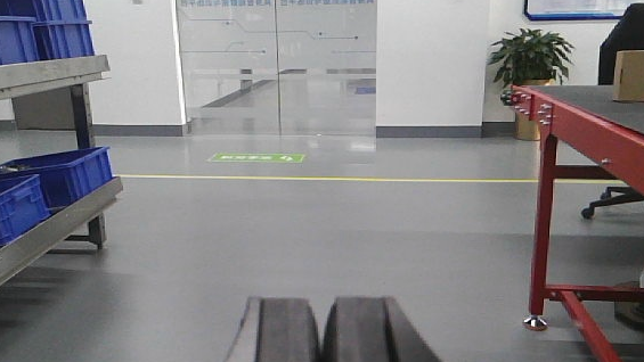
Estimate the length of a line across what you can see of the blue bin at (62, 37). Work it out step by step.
Actual span ≈ 12.9 cm
Opposite edges: (61, 22), (65, 57)
Span in the image = √((65 - 61)² + (57 - 22)²) = 35 px
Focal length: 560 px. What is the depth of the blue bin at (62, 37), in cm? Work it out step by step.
Depth = focal length · actual span / span in the image = 560 · 12.9 / 35 = 206.4 cm
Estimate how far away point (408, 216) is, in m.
3.02
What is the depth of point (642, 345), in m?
1.80
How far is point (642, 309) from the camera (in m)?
1.92
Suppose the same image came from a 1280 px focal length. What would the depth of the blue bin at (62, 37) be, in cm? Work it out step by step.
Depth = focal length · actual span / span in the image = 1280 · 12.9 / 35 = 471.8 cm
